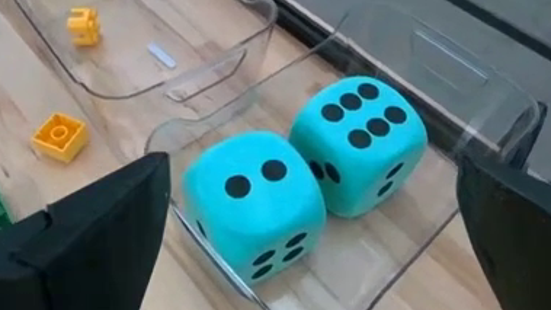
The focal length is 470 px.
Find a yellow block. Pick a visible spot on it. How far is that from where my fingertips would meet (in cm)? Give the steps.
Where the fingertips would meet: pixel (318, 172), depth ≈ 10.9 cm
Yellow block: pixel (60, 138), depth ≈ 40.0 cm
Ahead = object depth - fingertip depth = 40.0 - 10.9 = 29.1 cm
Right of the fingertips ≈ -19.1 cm
Down from the fingertips ≈ 2.2 cm
Straight-line distance = √(ahead² + right² + down²) = √(29.1² + (-19.1)² + 2.2²) = 34.9 cm
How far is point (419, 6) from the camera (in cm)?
210.3
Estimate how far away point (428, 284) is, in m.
0.364
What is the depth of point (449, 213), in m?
0.405
